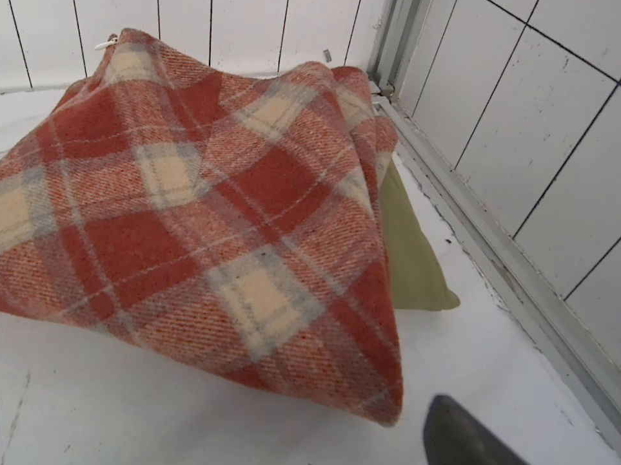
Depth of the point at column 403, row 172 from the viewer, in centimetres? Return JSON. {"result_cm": 37.2}
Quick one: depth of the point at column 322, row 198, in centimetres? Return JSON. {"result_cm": 24.2}
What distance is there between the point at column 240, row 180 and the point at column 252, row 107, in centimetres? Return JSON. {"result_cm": 6.4}
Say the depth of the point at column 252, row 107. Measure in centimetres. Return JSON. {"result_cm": 28.9}
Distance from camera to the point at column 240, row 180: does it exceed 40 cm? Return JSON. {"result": false}
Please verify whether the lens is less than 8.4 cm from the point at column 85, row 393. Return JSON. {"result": false}
